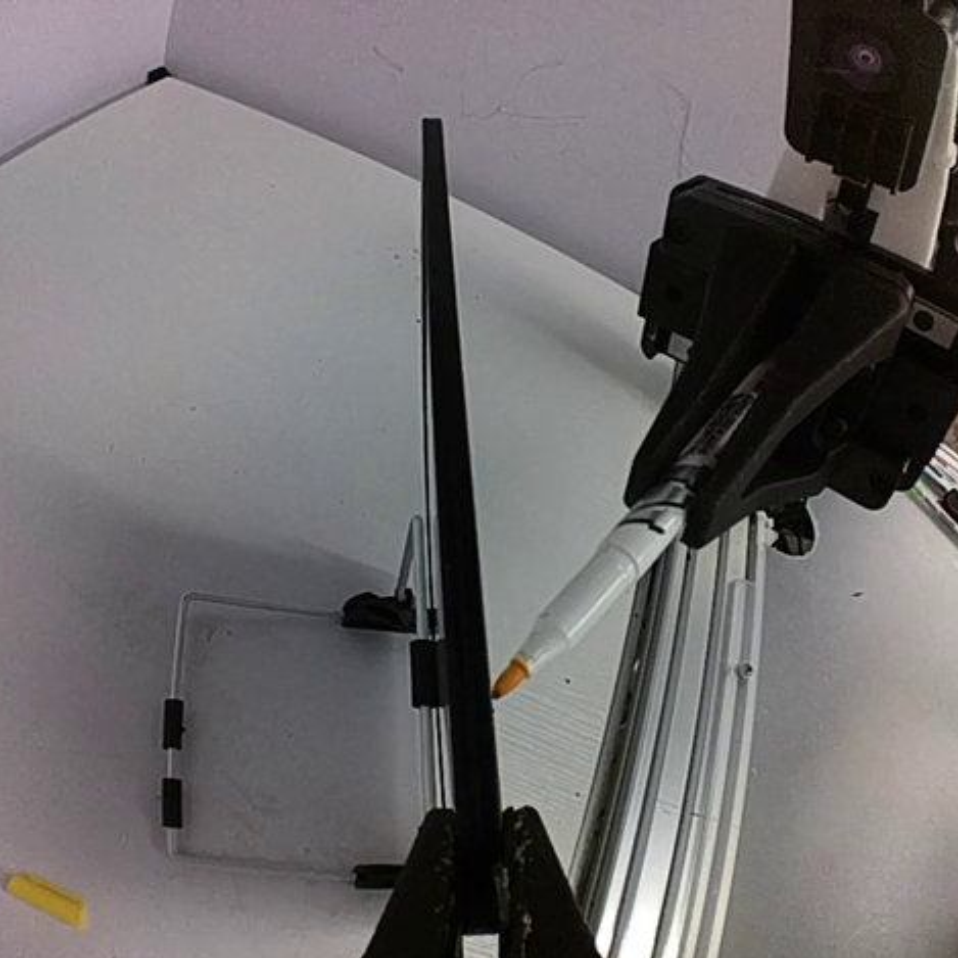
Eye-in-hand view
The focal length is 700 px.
Q1. Should the jaws be shifted right to match up with the small yellow marker cap seen at 31,889?
A: No
B: Yes
A1. A: No

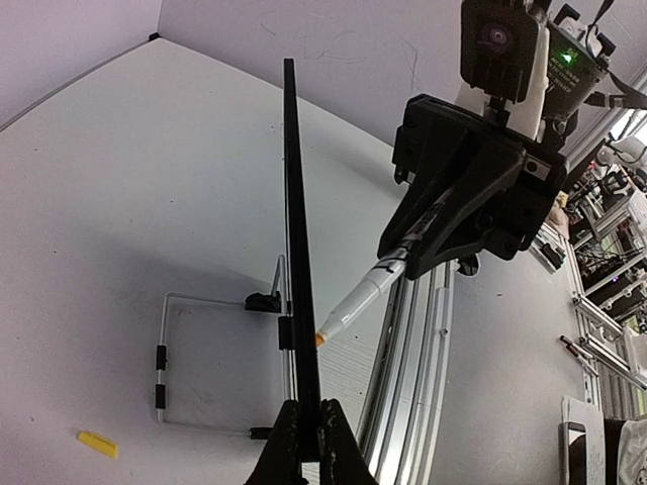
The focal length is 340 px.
Q2. Should the jaws be shifted right to match up with the small yellow marker cap seen at 88,439?
A: No
B: Yes
A2. A: No

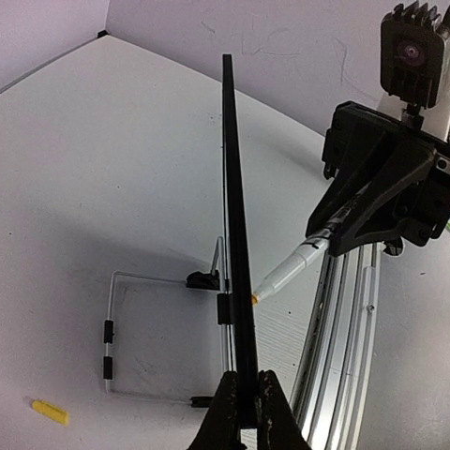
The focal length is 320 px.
Q3. Should the jaws be shifted right to match up with the yellow marker cap seen at 55,412?
A: No
B: Yes
A3. A: No

